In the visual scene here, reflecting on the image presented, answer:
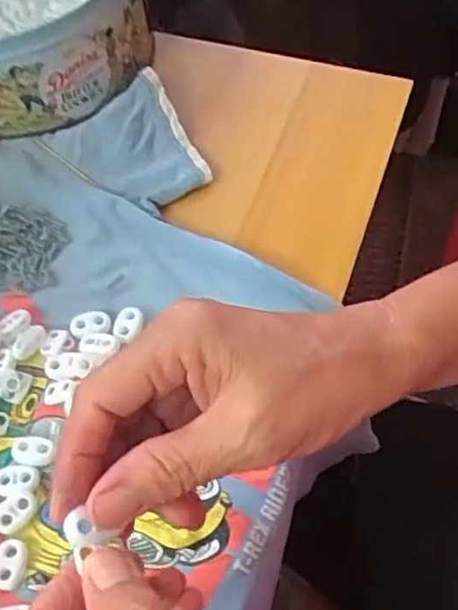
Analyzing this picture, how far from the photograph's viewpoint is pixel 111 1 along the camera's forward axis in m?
0.436

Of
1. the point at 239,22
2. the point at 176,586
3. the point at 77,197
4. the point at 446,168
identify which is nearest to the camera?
the point at 176,586

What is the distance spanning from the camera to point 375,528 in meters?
0.474

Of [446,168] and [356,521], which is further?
[446,168]

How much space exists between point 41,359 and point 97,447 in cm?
13.9

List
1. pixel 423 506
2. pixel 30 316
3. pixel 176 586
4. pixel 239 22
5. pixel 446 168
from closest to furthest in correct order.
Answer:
pixel 176 586 < pixel 30 316 < pixel 423 506 < pixel 239 22 < pixel 446 168

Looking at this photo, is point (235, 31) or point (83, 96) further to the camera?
point (235, 31)

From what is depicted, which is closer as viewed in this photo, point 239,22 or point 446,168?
point 239,22

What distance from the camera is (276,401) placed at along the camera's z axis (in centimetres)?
22.7

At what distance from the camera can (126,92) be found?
46.1cm

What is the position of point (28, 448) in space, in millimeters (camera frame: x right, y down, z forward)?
(-102, 73, 327)

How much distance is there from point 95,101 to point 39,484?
0.891 feet

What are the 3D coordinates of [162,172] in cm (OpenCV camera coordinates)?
(-4.3, -8.6, 43.4)

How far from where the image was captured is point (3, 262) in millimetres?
396

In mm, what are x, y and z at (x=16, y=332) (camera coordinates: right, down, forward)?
(-119, 15, 367)

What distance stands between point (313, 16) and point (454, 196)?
0.497m

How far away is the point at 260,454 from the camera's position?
22.6 centimetres

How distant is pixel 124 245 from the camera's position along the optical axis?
401 mm

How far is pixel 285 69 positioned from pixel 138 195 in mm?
157

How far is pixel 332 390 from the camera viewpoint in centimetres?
23.4

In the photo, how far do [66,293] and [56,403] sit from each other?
7.3 cm

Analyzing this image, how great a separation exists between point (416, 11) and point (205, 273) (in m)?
0.623

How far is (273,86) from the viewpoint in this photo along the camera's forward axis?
1.605 ft
